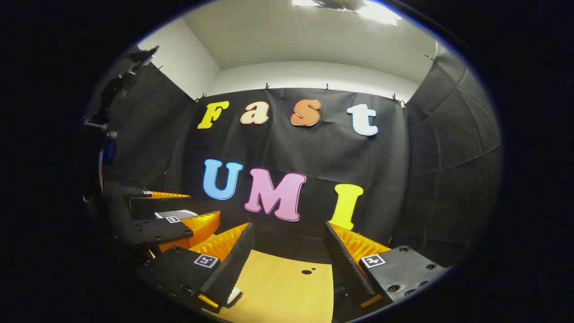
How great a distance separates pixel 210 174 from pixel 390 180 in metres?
1.357

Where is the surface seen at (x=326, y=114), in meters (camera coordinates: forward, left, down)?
(0.968, -0.283, -0.419)

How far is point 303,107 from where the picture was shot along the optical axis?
1024 mm

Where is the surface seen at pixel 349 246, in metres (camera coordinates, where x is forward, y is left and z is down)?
(0.084, -0.045, 0.069)

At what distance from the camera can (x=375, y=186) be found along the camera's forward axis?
771 millimetres

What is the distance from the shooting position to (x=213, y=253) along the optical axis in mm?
68

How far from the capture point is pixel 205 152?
1167 mm

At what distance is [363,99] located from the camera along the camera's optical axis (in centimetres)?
94.6

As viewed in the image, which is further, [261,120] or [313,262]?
[261,120]

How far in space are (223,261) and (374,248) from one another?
0.336ft

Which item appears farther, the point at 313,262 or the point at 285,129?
the point at 285,129

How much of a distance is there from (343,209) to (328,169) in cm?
29.6

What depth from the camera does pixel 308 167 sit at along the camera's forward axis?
89.4 centimetres

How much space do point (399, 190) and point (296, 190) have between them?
2.269 ft

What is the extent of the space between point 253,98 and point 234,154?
0.641 meters

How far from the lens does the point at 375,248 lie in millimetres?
72

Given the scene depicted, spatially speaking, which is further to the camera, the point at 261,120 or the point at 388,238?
the point at 261,120

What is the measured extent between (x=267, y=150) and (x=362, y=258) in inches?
38.09

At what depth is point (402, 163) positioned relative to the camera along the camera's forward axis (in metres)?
0.746

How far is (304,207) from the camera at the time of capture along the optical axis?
2.738ft

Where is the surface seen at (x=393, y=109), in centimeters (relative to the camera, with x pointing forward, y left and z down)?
(86.2, -86.3, -51.6)
